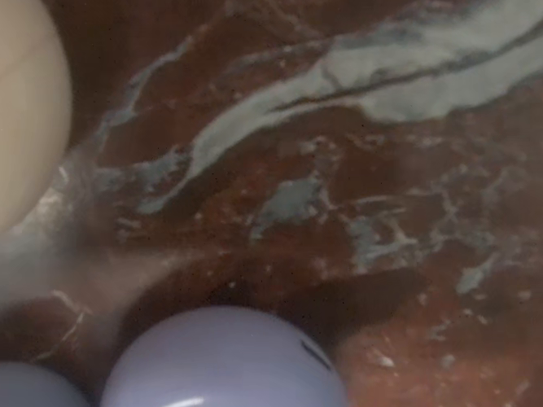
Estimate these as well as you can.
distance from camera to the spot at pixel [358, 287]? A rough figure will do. It's 11cm away.
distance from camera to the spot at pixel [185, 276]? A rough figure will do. It's 11cm away.
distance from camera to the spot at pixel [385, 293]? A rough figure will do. It's 11cm away.
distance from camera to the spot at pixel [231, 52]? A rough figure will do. It's 9cm away.
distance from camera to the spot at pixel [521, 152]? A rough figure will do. It's 10cm away.
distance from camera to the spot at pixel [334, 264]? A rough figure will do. It's 11cm away.
